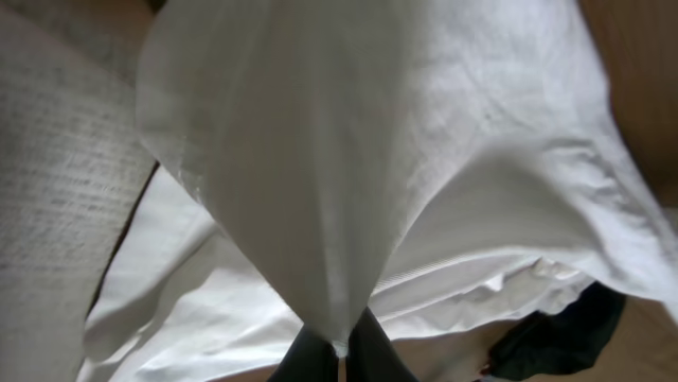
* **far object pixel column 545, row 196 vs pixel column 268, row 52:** pixel column 545, row 196
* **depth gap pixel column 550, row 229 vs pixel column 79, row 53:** 0.15 m
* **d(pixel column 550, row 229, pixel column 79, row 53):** 0.26 m
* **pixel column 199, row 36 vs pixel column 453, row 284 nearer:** pixel column 199, row 36
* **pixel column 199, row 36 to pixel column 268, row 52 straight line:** 0.02 m
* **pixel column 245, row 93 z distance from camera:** 0.11 m
